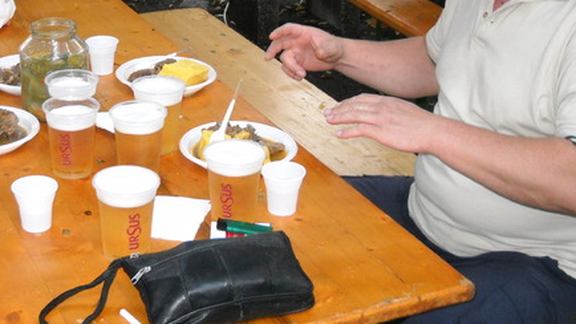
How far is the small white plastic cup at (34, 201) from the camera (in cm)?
211.9
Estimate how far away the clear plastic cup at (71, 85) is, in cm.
249.0
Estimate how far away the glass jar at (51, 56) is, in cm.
268.9
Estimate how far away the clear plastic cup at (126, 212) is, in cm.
201.4
